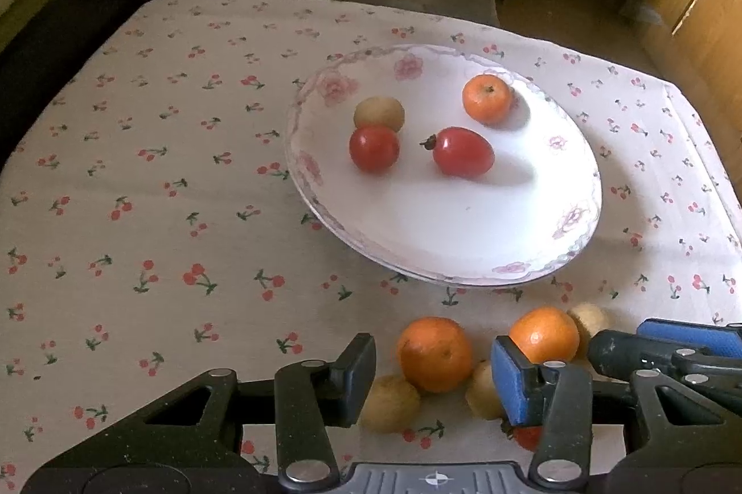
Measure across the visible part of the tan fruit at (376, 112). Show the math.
Actual size ≈ 3.0 cm
Endpoints: (355, 110), (404, 115)
Size in the image = √((404 - 355)² + (115 - 110)²) = 49 px
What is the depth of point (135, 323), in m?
0.167
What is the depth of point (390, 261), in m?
0.185
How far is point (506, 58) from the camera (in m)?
0.349
